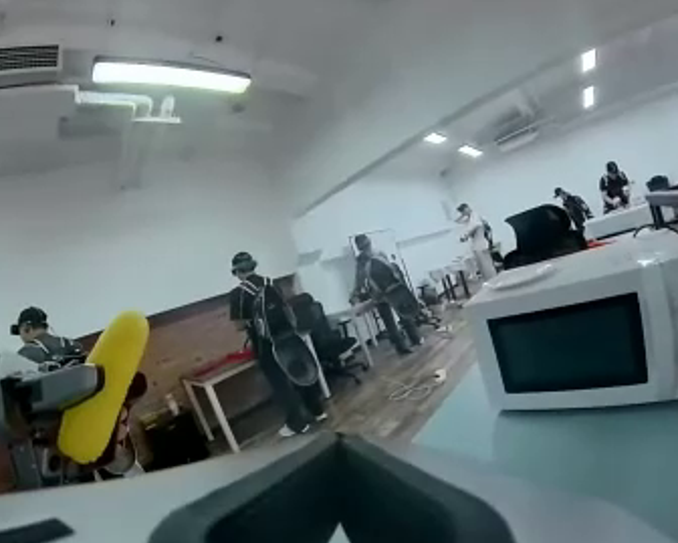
does the spot at pixel (309, 112) sit further than 2.1 meters away from the lens
A. No
B. Yes
B
The spot at pixel (390, 202) to the spot at pixel (309, 112), how far?
A. 2.6 meters
B. 5.0 meters
A
I'd like the distance from the camera to the spot at pixel (531, 31).
A. 0.9 meters
B. 1.7 meters
B
What is the range offset of the spot at pixel (390, 202) behind the spot at pixel (598, 430)?
A. 2.9 meters
B. 0.9 meters
C. 5.1 meters
D. 1.7 meters
C
Checking: how far is the spot at pixel (446, 336) from my camera right now?
A. 3.7 meters
B. 2.3 meters
A
Estimate the distance between the camera and the spot at pixel (396, 287).
A. 10.8 meters
B. 18.5 meters
C. 3.7 meters
D. 6.3 meters
C
Give me the depth of the spot at pixel (604, 107).
A. 2.7 meters
B. 4.3 meters
C. 1.7 meters
B
